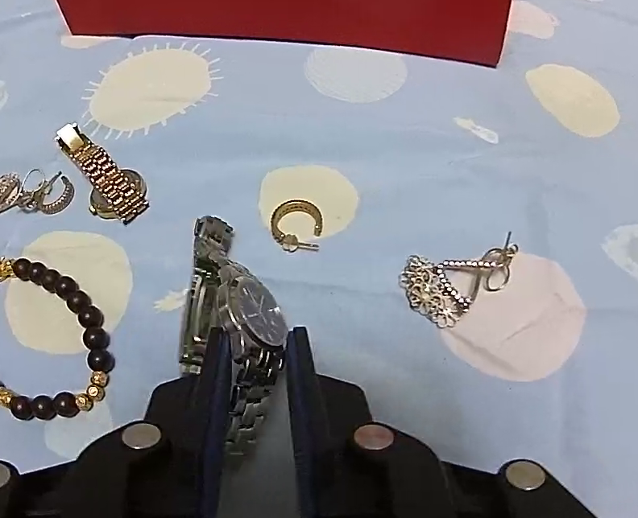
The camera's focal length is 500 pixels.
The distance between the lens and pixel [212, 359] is 10 centimetres.
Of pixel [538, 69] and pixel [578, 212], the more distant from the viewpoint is pixel [538, 69].
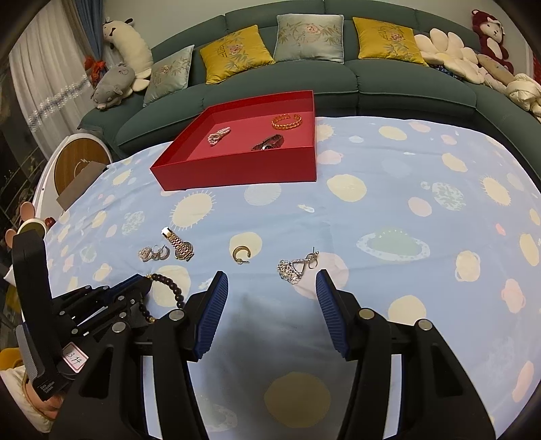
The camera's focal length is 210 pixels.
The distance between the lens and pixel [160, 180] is 29 centimetres.
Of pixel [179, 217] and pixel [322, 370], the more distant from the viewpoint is pixel [179, 217].
